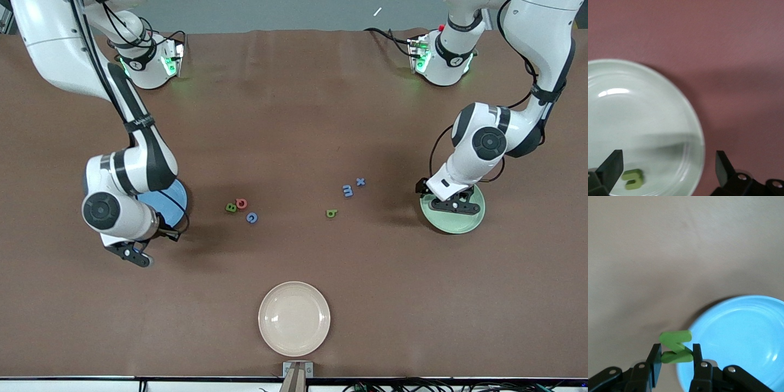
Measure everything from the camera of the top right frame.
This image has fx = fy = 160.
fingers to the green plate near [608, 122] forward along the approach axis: 2.9cm
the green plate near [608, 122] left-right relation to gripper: Left
